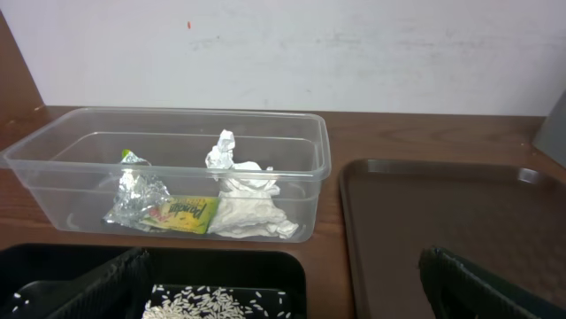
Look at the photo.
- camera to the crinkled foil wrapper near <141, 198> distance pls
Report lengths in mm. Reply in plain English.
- The camera is 276 mm from the crinkled foil wrapper near <141, 198>.
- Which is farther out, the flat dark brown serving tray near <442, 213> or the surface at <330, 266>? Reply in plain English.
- the flat dark brown serving tray near <442, 213>
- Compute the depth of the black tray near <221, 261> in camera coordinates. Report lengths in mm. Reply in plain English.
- Estimated at 256 mm.
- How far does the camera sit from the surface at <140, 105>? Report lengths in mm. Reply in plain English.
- Roughly 623 mm.
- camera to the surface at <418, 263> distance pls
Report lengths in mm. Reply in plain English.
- About 286 mm.
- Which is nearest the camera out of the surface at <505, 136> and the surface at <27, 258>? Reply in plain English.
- Looks like the surface at <27, 258>.
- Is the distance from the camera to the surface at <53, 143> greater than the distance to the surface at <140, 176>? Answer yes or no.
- yes
